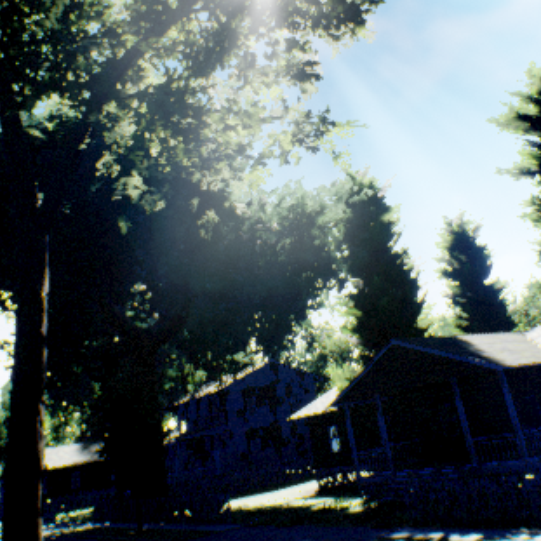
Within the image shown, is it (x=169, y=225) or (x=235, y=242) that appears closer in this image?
(x=169, y=225)

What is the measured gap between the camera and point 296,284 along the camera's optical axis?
41549 mm

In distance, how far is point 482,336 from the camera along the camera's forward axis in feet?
101

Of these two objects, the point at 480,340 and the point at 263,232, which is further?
the point at 263,232

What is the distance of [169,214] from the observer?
109ft

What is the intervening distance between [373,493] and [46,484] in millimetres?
61058

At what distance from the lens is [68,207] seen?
3580cm

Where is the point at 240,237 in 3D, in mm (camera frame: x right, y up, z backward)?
(-2030, 2553, -39429)

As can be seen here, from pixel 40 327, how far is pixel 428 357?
21.5 m

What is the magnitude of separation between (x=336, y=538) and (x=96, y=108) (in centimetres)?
1759

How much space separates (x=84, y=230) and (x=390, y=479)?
21428 mm

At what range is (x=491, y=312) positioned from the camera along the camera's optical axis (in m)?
41.8

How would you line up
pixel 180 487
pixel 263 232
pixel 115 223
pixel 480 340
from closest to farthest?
pixel 480 340 < pixel 115 223 < pixel 263 232 < pixel 180 487

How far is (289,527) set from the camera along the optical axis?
82.5 ft

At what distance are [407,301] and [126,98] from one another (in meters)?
33.0

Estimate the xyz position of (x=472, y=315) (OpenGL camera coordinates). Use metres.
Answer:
(15.44, -3.17, -43.13)

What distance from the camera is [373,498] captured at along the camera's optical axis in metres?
29.7

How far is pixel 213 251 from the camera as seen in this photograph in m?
32.5

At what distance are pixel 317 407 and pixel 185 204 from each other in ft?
55.2

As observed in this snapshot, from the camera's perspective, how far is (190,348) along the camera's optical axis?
44315mm

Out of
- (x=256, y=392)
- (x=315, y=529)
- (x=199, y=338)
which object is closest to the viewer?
(x=315, y=529)

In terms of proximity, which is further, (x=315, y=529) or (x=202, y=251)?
(x=202, y=251)

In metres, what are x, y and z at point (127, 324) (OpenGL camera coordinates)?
(-9.71, -3.31, -40.34)
